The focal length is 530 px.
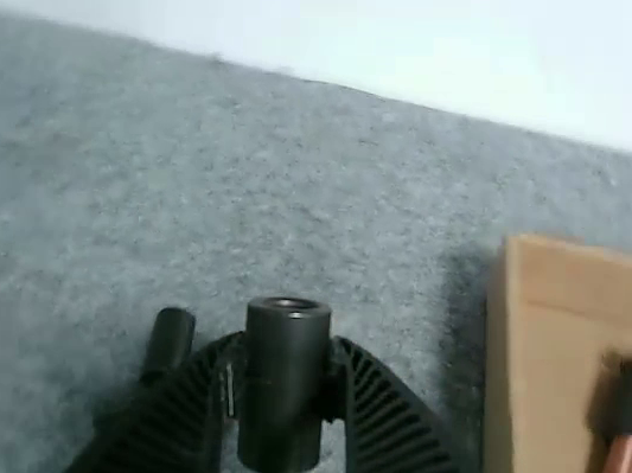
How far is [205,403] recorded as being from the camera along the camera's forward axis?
0.312 feet

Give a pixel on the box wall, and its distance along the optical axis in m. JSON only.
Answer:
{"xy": [567, 318], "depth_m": 0.270}

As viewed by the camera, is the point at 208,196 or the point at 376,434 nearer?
the point at 376,434

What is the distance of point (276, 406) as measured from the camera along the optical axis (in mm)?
108

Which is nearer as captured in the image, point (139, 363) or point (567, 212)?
point (139, 363)

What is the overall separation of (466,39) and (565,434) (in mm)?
279

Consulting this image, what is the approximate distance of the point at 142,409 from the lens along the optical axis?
3.56 inches

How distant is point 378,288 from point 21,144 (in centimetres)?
25.1

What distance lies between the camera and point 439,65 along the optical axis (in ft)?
1.334

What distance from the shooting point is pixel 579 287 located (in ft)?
0.858

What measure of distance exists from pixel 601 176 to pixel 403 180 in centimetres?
14.0

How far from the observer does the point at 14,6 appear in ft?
1.648

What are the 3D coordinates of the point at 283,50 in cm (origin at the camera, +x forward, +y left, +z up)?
(44.0, 2.6, 15.2)

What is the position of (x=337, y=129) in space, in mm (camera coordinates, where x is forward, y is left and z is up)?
(390, -16, 78)

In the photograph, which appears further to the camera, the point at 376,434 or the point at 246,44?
the point at 246,44

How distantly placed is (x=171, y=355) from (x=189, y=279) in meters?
0.057

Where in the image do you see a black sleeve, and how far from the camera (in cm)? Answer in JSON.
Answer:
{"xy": [283, 383], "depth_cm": 10.7}

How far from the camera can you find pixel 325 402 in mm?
112

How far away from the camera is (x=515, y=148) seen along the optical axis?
1.274 ft
